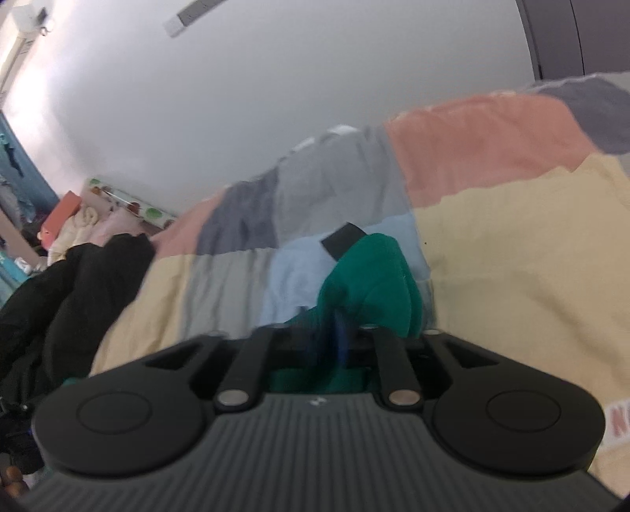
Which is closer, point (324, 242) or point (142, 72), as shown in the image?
point (324, 242)

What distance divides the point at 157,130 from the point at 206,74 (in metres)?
0.427

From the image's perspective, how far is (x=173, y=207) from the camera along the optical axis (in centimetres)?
167.8

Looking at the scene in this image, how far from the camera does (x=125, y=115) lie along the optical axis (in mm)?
1270

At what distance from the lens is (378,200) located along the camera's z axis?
268 millimetres

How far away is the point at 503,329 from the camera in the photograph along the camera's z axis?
146mm

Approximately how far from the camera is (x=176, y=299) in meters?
0.351

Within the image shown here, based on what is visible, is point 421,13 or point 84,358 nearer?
point 84,358

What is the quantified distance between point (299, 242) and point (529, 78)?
1846 millimetres

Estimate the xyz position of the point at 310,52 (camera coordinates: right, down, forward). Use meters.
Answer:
(-0.036, -0.934, 1.181)

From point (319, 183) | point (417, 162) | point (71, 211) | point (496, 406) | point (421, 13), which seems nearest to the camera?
point (496, 406)

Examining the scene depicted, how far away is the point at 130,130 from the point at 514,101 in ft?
5.834

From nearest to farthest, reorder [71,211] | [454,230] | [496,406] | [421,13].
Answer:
[496,406] < [454,230] < [421,13] < [71,211]

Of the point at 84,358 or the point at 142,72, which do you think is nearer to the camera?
the point at 84,358

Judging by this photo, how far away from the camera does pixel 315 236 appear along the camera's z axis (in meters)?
0.293

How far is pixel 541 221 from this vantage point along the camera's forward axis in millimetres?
169

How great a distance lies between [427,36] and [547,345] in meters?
1.533

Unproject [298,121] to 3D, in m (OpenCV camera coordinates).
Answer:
(-0.103, -0.643, 1.405)

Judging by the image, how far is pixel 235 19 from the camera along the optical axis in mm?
1043

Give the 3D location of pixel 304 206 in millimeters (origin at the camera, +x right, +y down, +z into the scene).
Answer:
(-15, -44, 322)

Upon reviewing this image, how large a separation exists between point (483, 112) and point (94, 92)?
6.144 ft

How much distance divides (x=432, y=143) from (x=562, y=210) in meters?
0.146

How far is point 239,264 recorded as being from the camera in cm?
32.7
